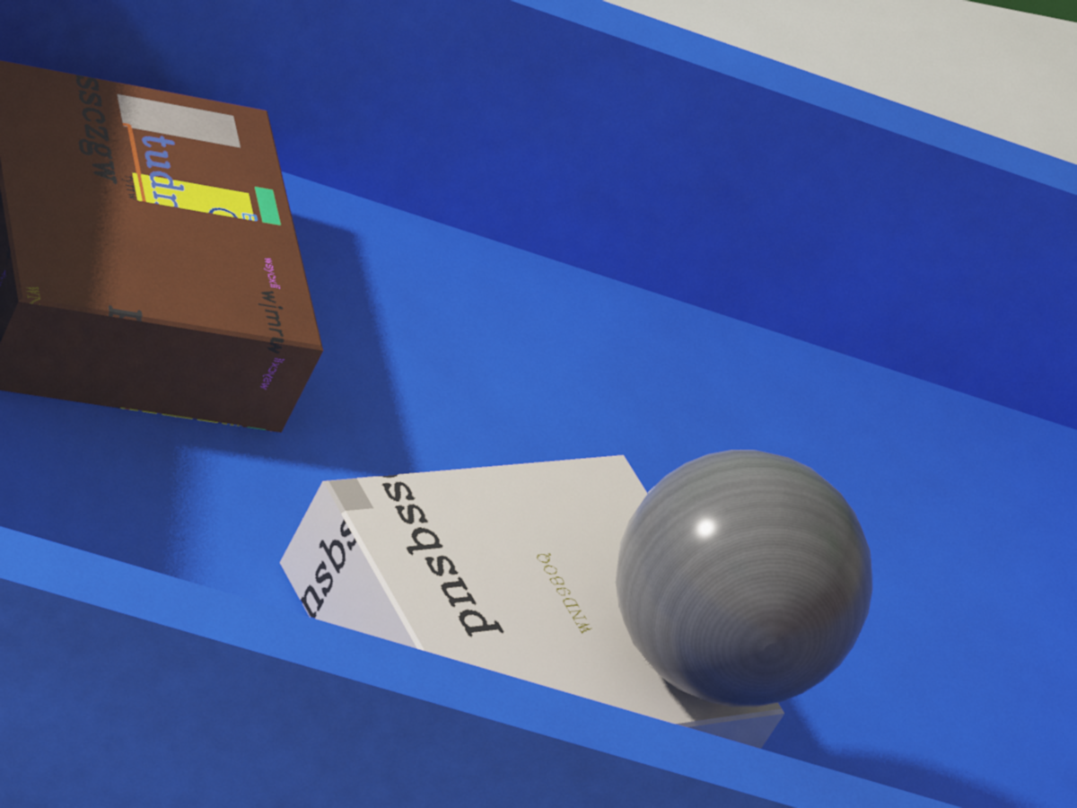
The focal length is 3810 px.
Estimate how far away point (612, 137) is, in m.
0.969
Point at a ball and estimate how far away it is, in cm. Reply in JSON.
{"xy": [744, 578], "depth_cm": 81.4}
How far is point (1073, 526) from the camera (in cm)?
100.5
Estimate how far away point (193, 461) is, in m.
0.884
